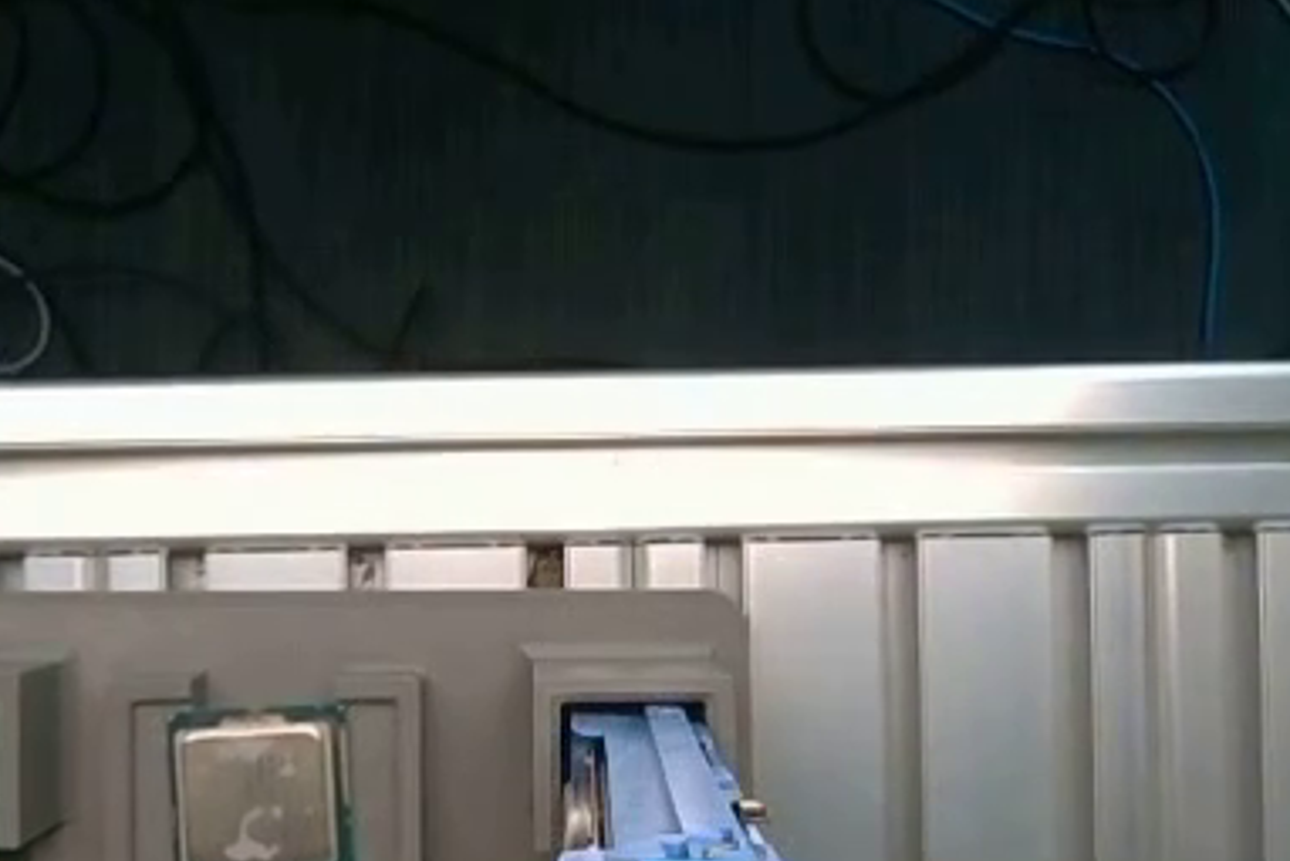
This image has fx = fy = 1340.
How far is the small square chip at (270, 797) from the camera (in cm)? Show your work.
Actual size ≈ 3.4 cm
Edges: (177, 801), (343, 795)
Size in the image = sqrt((343 - 177)^2 + (801 - 795)^2) = 166 px
Distance from the camera = focal length * actual size / size in the image = 1340 * 3.4 / 166 = 27.4 cm
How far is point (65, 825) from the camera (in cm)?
28.4
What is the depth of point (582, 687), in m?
0.262
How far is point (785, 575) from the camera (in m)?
0.301
